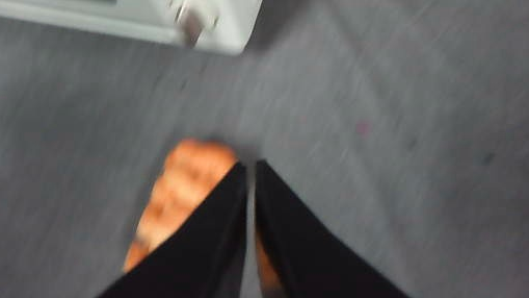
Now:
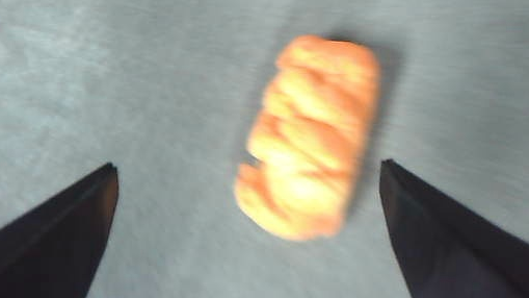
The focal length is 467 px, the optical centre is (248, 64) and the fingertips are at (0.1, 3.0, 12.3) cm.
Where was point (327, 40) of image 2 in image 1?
[203, 142]
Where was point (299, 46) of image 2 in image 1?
[182, 148]
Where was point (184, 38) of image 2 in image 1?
[84, 146]
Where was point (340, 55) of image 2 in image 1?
[212, 153]
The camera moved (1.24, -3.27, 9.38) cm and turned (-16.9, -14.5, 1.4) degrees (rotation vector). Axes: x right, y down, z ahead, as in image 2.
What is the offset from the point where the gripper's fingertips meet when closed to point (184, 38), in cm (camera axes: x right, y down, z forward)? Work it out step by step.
Same point in image 1: (84, 146)
Lens distortion: small
With the camera's turn undone = (84, 146) rotated by (16.9, 14.5, -1.4) degrees = (210, 8)
Parallax in y = 8 - 38 = -30 px
Pixels from centre = 8 - 64 = -56 px
Depth = (focal length · move down - pixels from centre · move ahead) / parallax = (467 · (-3.27) - (-56) · 9.38) / (-30) = (-1527.09 - (-525.28)) / (-30) = -1001.81 / (-30) = 33.4 cm
Right of the camera = (x - centre x) · depth / focal length = (184 - 248) · 33.4 / 467 = -4.6 cm
Down from the camera = (y - centre y) · depth / focal length = (38 - 64) · 33.4 / 467 = -1.9 cm
From the fingertips = (right, down, depth) - fingertips = (-4.6, -1.9, 33.4) - (0.1, 3.0, 12.3) = (-4.7, -4.9, 21.1) cm
If I closed now, would that point be between the fingertips? no
